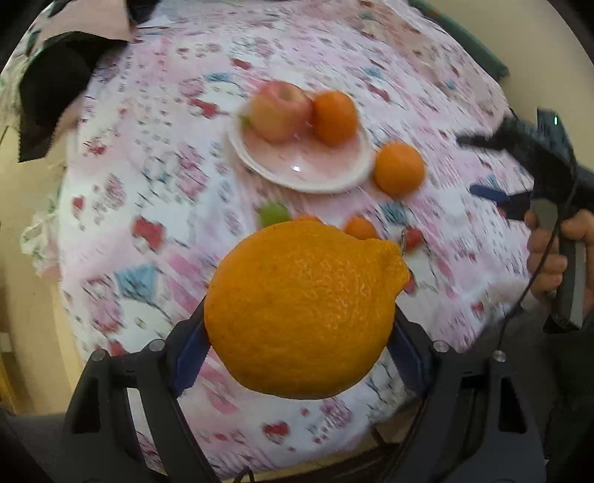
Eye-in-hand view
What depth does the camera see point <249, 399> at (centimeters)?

18.4 centimeters

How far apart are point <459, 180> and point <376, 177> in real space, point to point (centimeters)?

20.6 centimeters

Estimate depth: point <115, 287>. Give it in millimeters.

180 millimeters

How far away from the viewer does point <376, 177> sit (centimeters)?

29.7 centimeters

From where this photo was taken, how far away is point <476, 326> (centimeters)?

25.6 centimeters

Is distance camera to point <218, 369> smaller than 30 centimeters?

Yep

